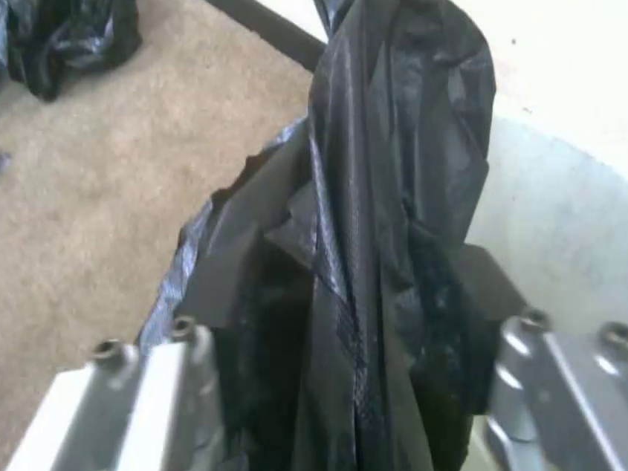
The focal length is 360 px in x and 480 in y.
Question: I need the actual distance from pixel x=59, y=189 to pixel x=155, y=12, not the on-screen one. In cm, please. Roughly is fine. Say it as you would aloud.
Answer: Thirty-five centimetres

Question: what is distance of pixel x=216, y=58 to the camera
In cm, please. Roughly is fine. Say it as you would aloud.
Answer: Sixty-nine centimetres

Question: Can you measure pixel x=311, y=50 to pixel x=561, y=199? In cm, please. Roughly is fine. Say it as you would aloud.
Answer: Forty-eight centimetres

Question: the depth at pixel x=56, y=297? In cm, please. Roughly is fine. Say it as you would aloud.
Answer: Forty-nine centimetres

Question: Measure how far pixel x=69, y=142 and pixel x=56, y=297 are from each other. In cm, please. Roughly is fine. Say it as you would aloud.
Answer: Twenty-three centimetres

